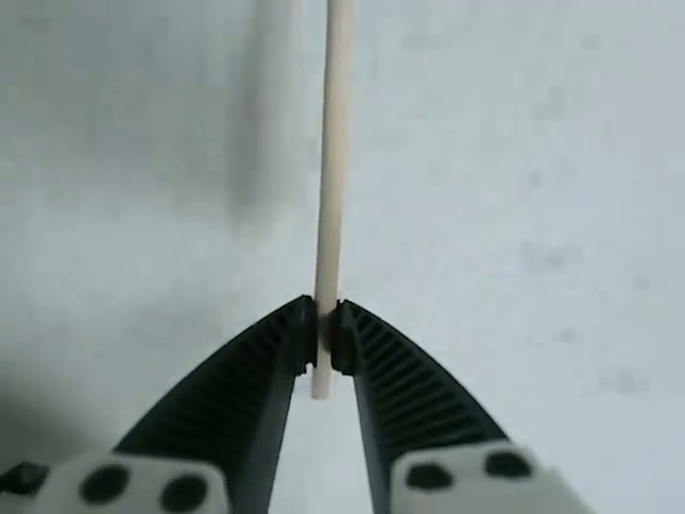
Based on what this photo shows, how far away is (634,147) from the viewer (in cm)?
17.0

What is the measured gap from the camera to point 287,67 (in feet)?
0.49

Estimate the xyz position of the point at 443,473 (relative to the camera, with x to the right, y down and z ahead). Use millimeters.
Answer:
(15, 34, 77)

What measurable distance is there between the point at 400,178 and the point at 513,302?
0.212 ft

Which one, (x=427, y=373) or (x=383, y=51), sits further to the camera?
(x=383, y=51)

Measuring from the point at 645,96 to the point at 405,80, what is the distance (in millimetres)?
85

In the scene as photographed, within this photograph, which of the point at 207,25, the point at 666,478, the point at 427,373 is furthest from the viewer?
the point at 666,478

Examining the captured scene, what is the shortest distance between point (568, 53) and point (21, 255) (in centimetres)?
18.8

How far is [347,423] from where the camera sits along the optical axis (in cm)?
19.0

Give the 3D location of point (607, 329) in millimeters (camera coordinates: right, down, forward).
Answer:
(100, 28, 190)

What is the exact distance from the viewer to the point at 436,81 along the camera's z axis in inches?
6.13

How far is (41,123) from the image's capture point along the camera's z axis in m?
0.14

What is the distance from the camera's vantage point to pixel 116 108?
14.5 cm

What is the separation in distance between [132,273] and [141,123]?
0.159 ft

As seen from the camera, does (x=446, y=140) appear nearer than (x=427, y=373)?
No

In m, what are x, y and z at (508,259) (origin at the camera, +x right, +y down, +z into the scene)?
(0.058, 0.001, 0.176)

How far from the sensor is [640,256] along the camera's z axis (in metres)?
0.18

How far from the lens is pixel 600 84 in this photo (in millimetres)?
163

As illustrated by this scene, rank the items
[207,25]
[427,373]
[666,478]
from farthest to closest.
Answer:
[666,478] → [207,25] → [427,373]

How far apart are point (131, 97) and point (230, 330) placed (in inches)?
3.21

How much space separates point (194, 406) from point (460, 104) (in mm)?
122

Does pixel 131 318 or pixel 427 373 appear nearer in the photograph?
pixel 427 373

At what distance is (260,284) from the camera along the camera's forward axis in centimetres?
16.7
